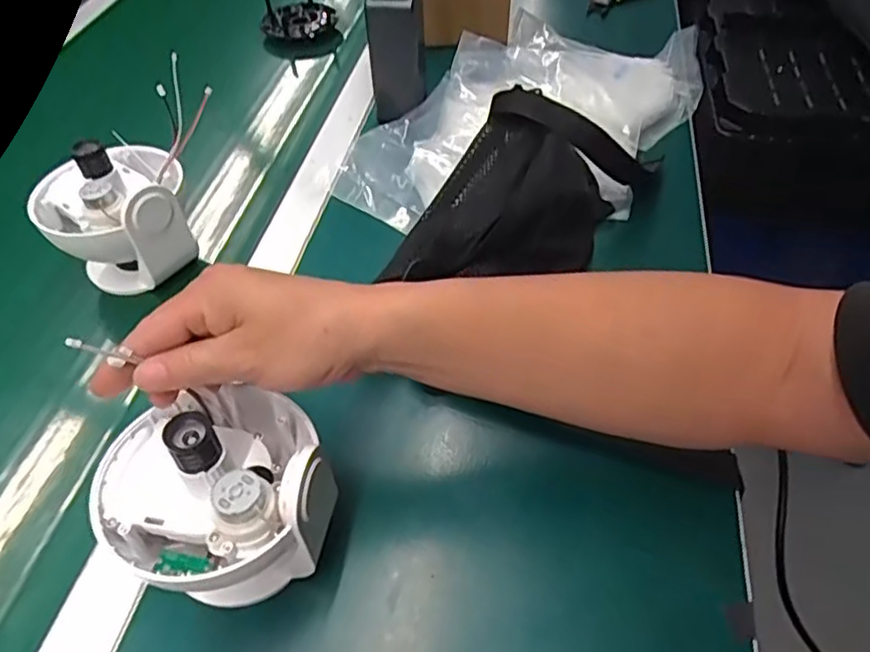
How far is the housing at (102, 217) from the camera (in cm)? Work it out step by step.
Edge pixels: (27, 215), (186, 216)
Actual size: about 12.8 cm
Size in pixels = sqrt((186 - 27)^2 + (216 - 215)^2) = 159 px
Focal length: about 640 px
Depth = focal length * actual size / size in pixels = 640 * 12.8 / 159 = 51.5 cm
